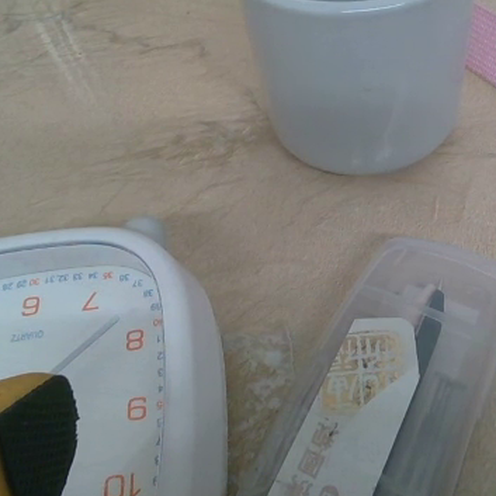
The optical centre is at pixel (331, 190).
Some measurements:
What are the components, in inches, of the vector that starts at the fingertips and ends at the white clock? Use camera axes x forward, y left, z up.
(1.3, 2.2, -0.7)
How far and in which direction is the grey cup from the gripper's fingertips? Give it as x, y, z in inches using camera axes x forward, y left, z up.
(2.3, -0.2, 3.1)
